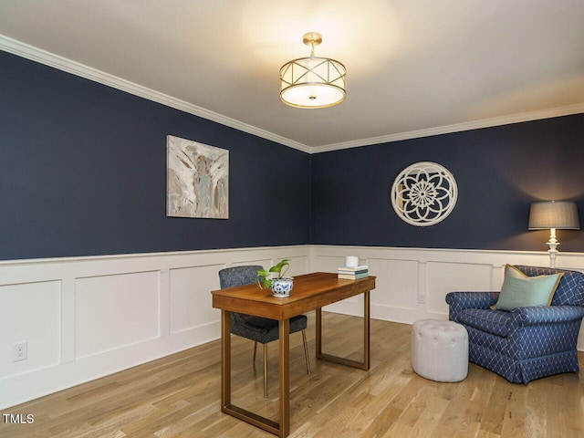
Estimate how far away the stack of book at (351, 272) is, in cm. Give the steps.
Opposite edges: (337, 274), (368, 271)
True size: about 25.9 cm
Size in pixels = sqrt((368 - 337)^2 + (274 - 271)^2) = 31 px
Focal length: about 370 px
Depth = focal length * true size / size in pixels = 370 * 25.9 / 31 = 309.1 cm
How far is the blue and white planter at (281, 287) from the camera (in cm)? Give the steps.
Opposite edges: (270, 287), (293, 287)
True size: about 14.0 cm
Size in pixels = 293 - 270 = 23 px
Depth = focal length * true size / size in pixels = 370 * 14.0 / 23 = 225.2 cm
